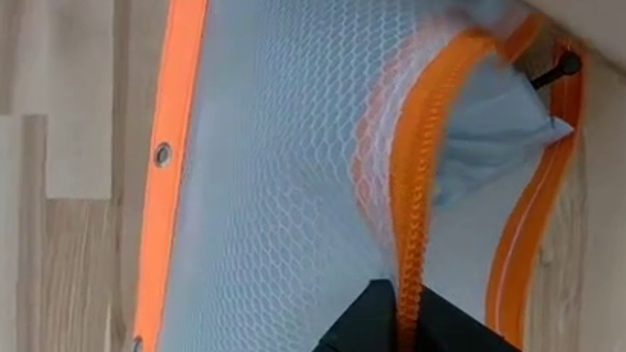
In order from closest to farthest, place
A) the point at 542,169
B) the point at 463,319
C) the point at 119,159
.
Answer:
the point at 463,319
the point at 542,169
the point at 119,159

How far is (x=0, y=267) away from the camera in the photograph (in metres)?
0.323

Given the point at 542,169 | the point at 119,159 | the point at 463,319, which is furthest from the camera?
the point at 119,159

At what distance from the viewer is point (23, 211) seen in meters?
0.323

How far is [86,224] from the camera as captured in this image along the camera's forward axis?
0.315 m

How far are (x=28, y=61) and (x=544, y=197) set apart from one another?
1.056ft

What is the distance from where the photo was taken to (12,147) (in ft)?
1.073

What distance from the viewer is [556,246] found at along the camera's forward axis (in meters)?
0.265

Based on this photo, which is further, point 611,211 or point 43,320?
point 43,320

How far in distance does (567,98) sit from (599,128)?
0.083 ft

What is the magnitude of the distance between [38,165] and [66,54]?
0.071 meters

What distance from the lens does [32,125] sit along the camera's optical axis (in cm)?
32.6

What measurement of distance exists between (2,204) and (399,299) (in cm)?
31.7

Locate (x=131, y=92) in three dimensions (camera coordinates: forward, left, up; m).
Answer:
(0.316, 0.110, 0.050)

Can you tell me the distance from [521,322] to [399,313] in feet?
0.674

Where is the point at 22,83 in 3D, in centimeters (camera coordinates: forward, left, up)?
(32.9, 18.1, 5.7)

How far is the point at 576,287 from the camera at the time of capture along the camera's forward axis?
0.857ft

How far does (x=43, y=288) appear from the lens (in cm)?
31.7

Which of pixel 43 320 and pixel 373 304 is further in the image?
pixel 43 320

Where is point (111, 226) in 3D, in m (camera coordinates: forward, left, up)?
(0.312, 0.123, -0.031)

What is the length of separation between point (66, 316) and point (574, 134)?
32.2 cm

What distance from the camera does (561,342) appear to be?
0.855ft
